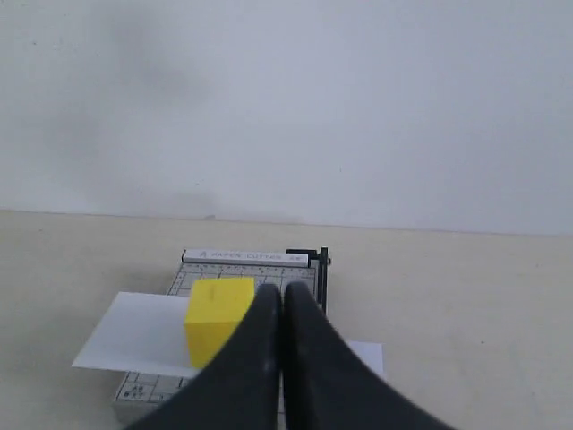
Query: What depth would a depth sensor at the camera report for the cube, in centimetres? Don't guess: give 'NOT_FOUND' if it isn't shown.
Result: About 39.6 cm
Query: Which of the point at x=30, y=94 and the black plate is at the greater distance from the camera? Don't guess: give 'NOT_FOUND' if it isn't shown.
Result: NOT_FOUND
